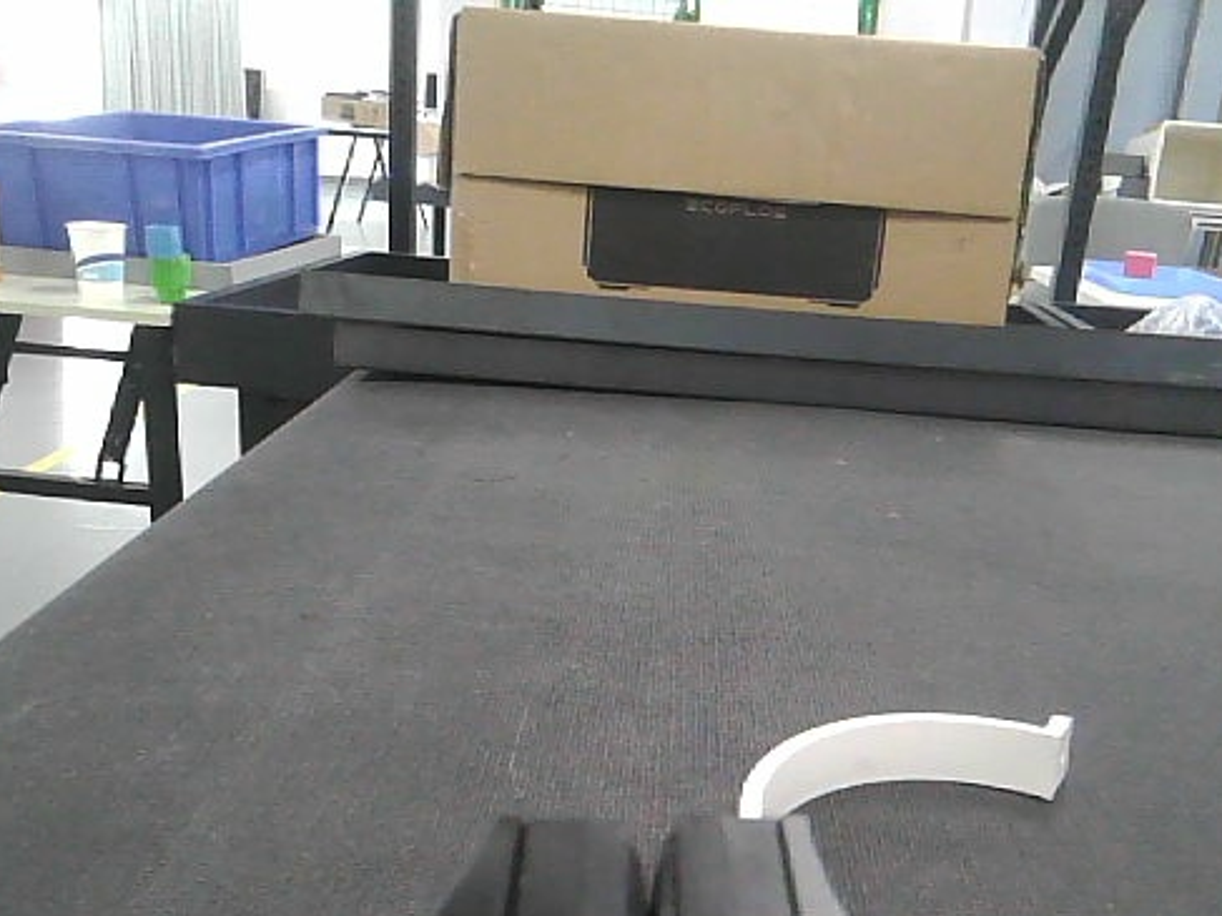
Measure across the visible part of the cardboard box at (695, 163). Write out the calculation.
Actual size: about 44.6 cm
Opposite edges: (451, 145), (1019, 188)
Apparent size = sqrt((1019 - 451)^2 + (188 - 145)^2) = 570 px
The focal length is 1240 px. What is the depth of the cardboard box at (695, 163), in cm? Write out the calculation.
Distance from the camera = focal length * actual size / apparent size = 1240 * 44.6 / 570 = 97.0 cm
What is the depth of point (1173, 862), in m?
0.41
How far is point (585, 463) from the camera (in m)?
0.82
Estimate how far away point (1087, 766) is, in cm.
47.2
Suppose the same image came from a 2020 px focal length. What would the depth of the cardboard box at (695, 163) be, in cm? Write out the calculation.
Distance from the camera = focal length * actual size / apparent size = 2020 * 44.6 / 570 = 158.1 cm
